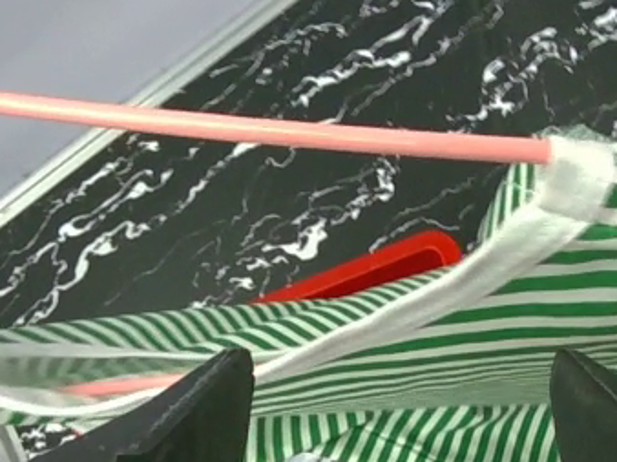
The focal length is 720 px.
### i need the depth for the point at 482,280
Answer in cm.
14.9 centimeters.

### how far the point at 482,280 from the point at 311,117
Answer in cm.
52.9 centimeters.

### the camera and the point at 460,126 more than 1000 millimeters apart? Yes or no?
No.

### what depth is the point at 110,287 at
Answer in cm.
65.8 centimeters.

